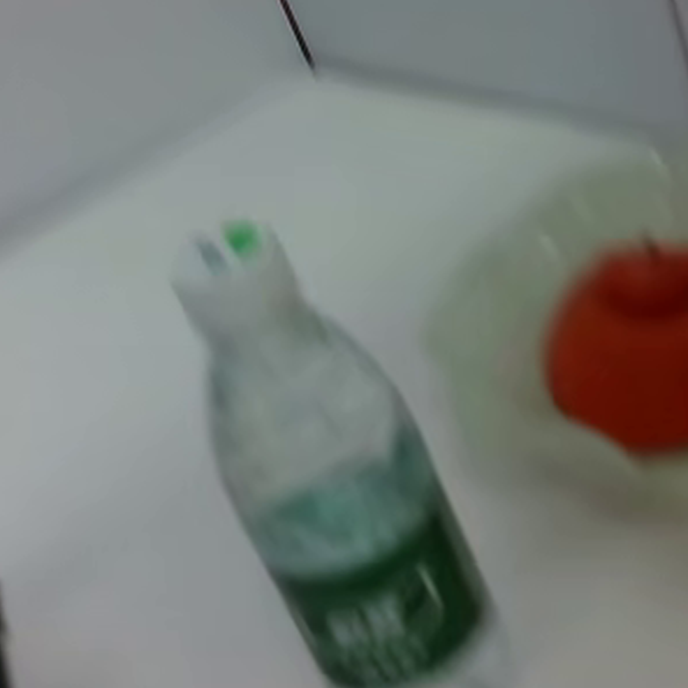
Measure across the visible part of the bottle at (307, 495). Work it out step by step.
Physical size ≈ 5.7 cm
Edge pixels: (244, 527), (420, 439)
Size in the image = √((420 - 244)² + (527 - 439)²) = 197 px
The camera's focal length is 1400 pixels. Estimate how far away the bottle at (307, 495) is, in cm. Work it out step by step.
Depth = focal length × physical size / size in the image = 1400 × 5.7 / 197 = 40.5 cm
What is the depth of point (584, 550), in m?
0.488
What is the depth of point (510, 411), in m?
0.513
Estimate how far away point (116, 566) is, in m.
0.581
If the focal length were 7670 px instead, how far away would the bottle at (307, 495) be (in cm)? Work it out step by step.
Depth = focal length × physical size / size in the image = 7670 × 5.7 / 197 = 221.9 cm
